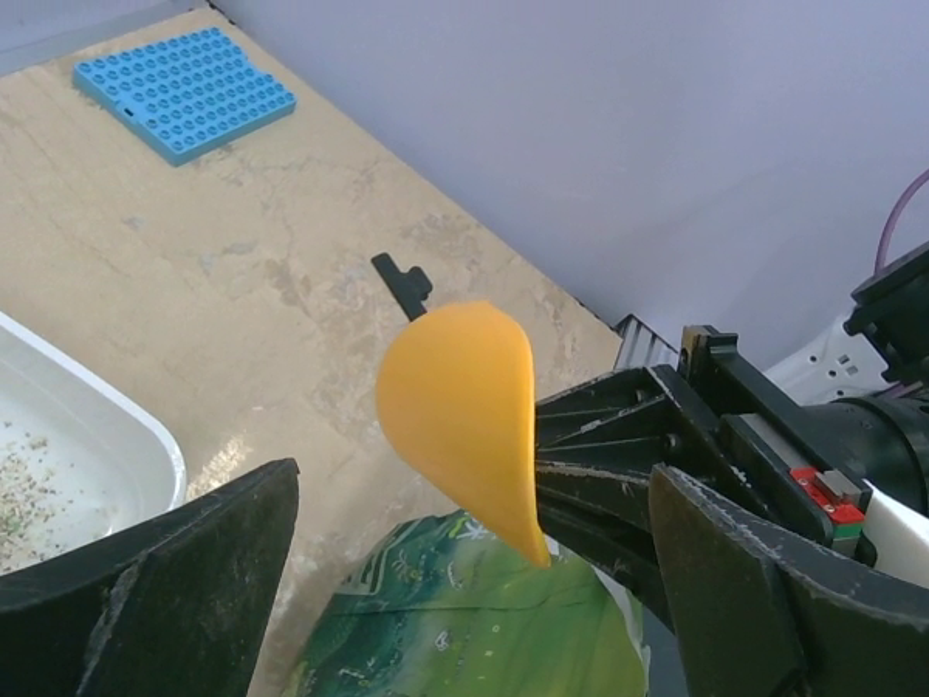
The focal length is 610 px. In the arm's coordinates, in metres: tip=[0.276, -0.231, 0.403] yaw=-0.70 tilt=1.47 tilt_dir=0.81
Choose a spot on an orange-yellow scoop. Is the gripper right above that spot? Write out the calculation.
Orange-yellow scoop: at (455, 401)
Spot straight below the gripper: (472, 476)
Gap right in the image ≈ -0.006 m
Gap up in the image ≈ 0.017 m
Image right, in the arm's axes = (cos(yaw), sin(yaw)) = (cos(-0.70), sin(-0.70)) = (0.765, -0.644)
Image up, in the arm's axes = (-sin(yaw), cos(yaw)) = (0.644, 0.765)
Move = gap right × image right + gap up × image up = -0.006 × (0.765, -0.644) + 0.017 × (0.644, 0.765) = (0.006, 0.017) m
Goal = tip + move = (0.276, -0.231) + (0.006, 0.017) = (0.282, -0.214) m
Distance to move = √(0.006² + 0.017²) = 0.018 m
Lined up (within 0.02 m)? 0.018 < 0.02, so yes
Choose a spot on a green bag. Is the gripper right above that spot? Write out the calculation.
Green bag: at (449, 642)
Spot straight below the gripper: (472, 476)
Gap right in the image ≈ 0.097 m (measured in the arm's xy plane; from this camera angle, the point appears left of the landing spot)
Gap up in the image ≈ 0.009 m (measured in the arm's xy plane; from this camera angle, the point appears below the landing spot)
Image right, in the arm's axes = (cos(yaw), sin(yaw)) = (cos(-0.70), sin(-0.70)) = (0.765, -0.644)
Image up, in the arm's axes = (-sin(yaw), cos(yaw)) = (0.644, 0.765)
Move = gap right × image right + gap up × image up = 0.097 × (0.765, -0.644) + 0.009 × (0.644, 0.765) = (0.080, -0.056) m
Goal = tip + move = (0.276, -0.231) + (0.080, -0.056) = (0.356, -0.287) m
Distance to move = √(0.080² + (-0.056)²) = 0.098 m
Lined up (within 0.02 m)? 0.098 ≥ 0.02, so no
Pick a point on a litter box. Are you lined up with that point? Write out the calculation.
Litter box: at (90, 465)
Spot straight below the gripper: (472, 476)
Gap right in the image ≈ -0.128 m
Gap up in the image ≈ 0.139 m
Image right, in the arm's axes = (cos(yaw), sin(yaw)) = (cos(-0.70), sin(-0.70)) = (0.765, -0.644)
Image up, in the arm's axes = (-sin(yaw), cos(yaw)) = (0.644, 0.765)
Move = gap right × image right + gap up × image up = -0.128 × (0.765, -0.644) + 0.139 × (0.644, 0.765) = (-0.008, 0.189) m
Goal = tip + move = (0.276, -0.231) + (-0.008, 0.189) = (0.268, -0.042) m
Distance to move = √((-0.008)² + 0.189²) = 0.189 m
Lined up (within 0.02 m)? 0.189 ≥ 0.02, so no
